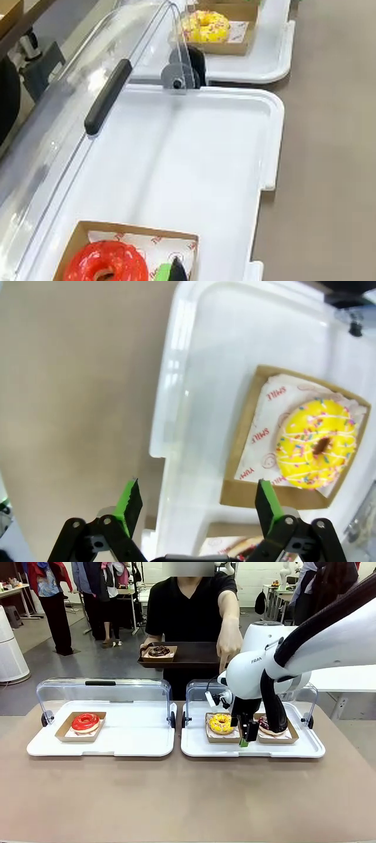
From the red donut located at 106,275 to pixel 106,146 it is 8.7 in.
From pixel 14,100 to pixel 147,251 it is 21.0 in.
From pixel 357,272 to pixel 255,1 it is 22.7 in.
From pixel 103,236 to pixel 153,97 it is 10.0 in.
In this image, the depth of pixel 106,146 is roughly 25.0 in.
